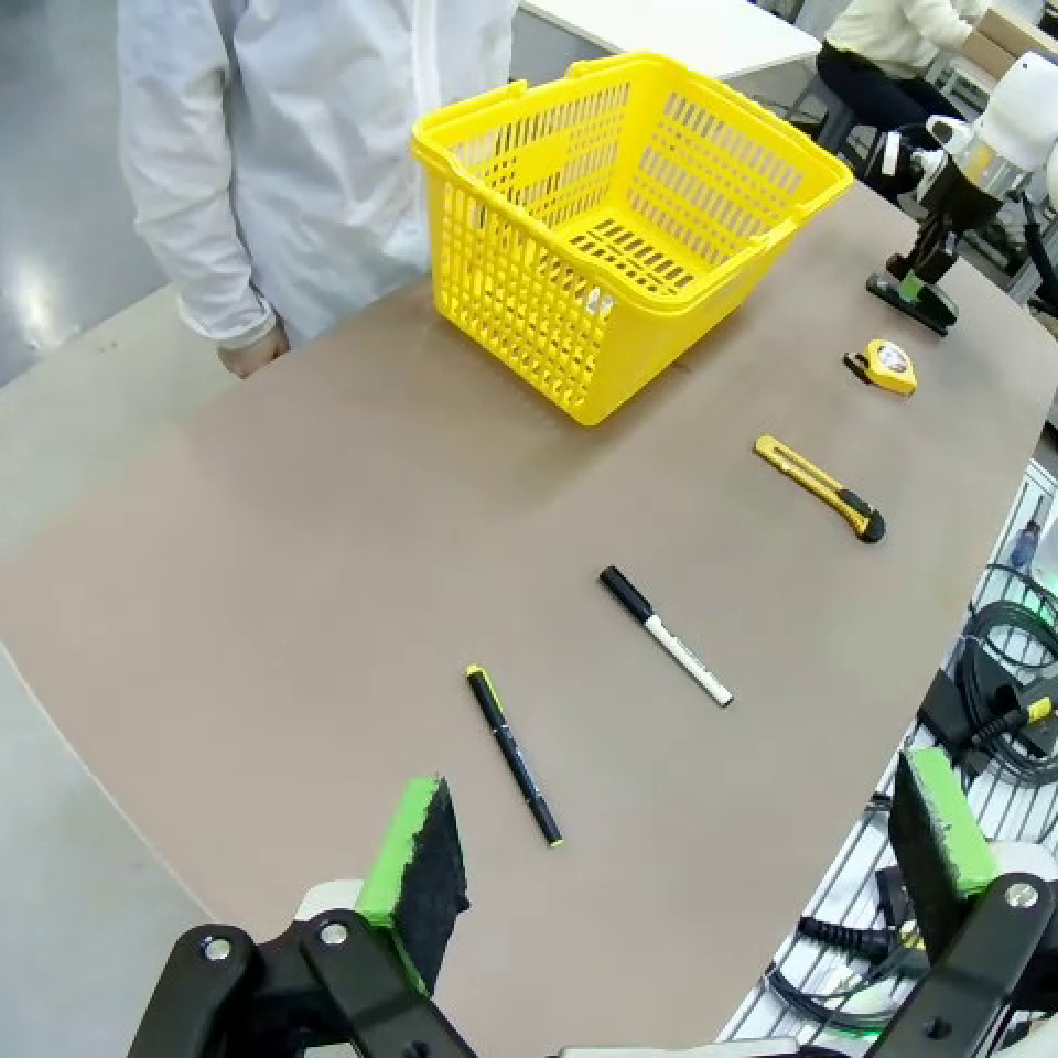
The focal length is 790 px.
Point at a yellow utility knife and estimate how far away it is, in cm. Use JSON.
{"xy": [821, 488], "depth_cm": 72.0}
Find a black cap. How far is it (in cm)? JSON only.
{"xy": [624, 591], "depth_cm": 60.1}
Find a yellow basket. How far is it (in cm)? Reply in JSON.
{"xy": [620, 199], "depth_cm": 82.8}
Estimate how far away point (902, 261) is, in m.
0.903
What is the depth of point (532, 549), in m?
0.606
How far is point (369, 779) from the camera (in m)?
0.486
